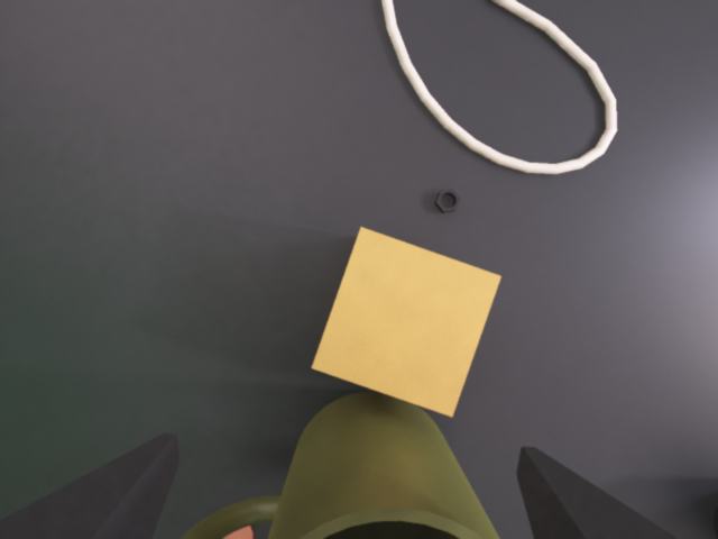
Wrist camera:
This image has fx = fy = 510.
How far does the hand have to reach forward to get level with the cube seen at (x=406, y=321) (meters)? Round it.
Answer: Something like 0.07 meters.
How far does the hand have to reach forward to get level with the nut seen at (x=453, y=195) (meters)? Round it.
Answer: Something like 0.13 meters.
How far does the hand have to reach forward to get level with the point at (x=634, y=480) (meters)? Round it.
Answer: Something like 0.09 meters.
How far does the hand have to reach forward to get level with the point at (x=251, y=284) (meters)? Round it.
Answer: Something like 0.12 meters.
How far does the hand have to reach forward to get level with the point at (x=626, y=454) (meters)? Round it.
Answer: Something like 0.10 meters.
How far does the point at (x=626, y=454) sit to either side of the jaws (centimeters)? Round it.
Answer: 12 centimeters to the right or so.
